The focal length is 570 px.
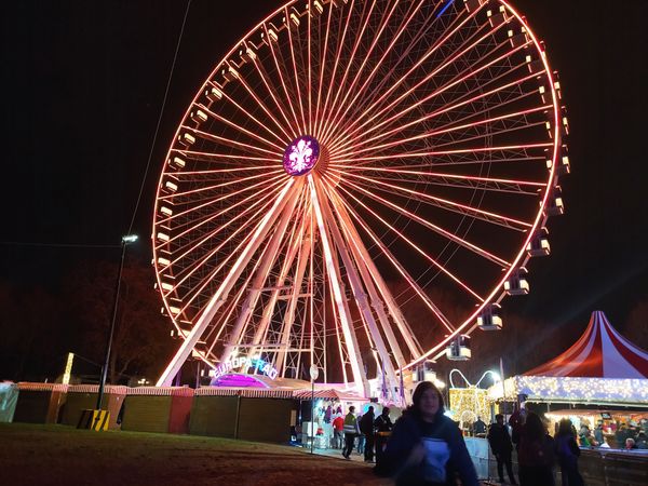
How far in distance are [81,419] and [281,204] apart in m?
11.0

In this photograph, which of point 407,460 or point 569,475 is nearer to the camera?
point 407,460

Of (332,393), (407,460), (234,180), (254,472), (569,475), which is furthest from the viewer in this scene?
(234,180)

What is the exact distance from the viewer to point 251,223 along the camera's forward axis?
25109mm

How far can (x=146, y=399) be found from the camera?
2255 cm

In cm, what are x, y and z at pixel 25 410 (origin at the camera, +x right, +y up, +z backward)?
(-1282, -721, -2447)

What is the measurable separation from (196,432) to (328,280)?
8.29 m

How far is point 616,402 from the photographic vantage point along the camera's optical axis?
19.3m

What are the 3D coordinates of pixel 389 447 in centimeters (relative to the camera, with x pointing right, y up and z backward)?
(39, -123, -343)

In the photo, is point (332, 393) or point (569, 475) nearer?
point (569, 475)

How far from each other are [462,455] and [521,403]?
18.2m

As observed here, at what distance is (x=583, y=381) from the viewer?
19.6 m

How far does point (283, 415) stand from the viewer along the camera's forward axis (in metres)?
18.9

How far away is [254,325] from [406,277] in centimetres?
863

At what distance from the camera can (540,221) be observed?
18.2m

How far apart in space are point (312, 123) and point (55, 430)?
15066mm

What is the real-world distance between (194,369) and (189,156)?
23522mm

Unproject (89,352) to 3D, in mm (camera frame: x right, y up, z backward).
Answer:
(-16792, -7836, -40750)

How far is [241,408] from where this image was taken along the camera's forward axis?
780 inches

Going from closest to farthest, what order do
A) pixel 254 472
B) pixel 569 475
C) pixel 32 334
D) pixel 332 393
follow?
pixel 569 475 → pixel 254 472 → pixel 332 393 → pixel 32 334

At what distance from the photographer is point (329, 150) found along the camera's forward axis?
23.7 meters

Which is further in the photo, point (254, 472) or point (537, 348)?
point (537, 348)

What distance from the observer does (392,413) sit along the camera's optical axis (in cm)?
2195
